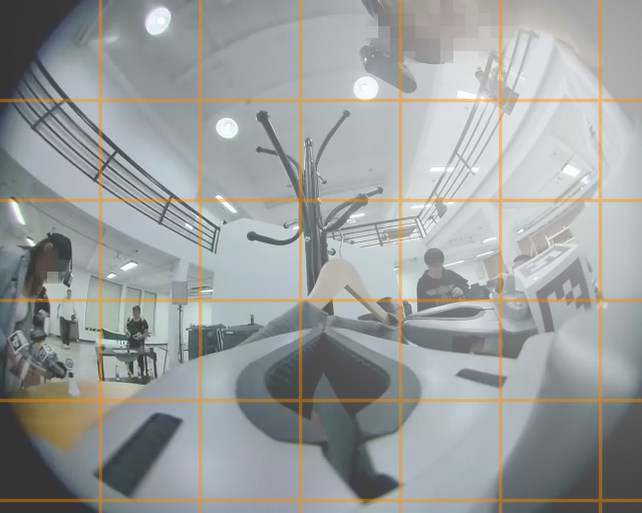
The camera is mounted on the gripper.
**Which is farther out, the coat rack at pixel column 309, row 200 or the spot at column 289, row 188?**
The spot at column 289, row 188.

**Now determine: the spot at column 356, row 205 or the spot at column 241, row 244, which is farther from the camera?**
The spot at column 241, row 244.

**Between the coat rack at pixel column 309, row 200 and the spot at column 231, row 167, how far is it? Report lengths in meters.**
4.98m.

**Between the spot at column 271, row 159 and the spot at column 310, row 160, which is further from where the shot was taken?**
The spot at column 271, row 159.

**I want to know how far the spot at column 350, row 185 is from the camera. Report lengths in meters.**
5.42m.

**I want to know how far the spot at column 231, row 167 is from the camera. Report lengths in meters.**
3.74m.

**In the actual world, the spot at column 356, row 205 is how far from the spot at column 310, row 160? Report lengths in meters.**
0.27m.

